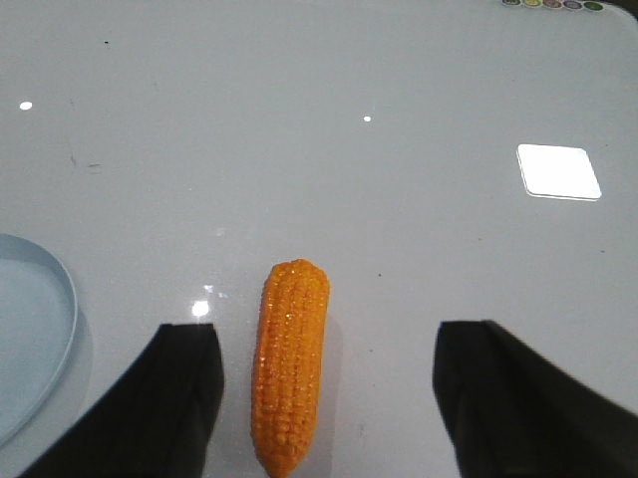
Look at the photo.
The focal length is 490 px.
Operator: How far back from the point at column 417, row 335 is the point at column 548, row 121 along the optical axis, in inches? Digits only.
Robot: 6.5
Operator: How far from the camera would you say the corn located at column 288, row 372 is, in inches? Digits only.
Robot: 11.4
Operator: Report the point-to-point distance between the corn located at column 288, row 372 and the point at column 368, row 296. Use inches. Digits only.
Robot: 4.0
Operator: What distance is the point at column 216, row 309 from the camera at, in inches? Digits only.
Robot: 14.1
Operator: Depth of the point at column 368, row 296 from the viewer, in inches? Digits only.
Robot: 14.5
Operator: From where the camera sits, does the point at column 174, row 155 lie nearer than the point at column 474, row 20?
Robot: yes
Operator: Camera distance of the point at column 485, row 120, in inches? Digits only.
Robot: 20.2
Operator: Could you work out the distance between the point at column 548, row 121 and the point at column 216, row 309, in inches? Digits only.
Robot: 15.3
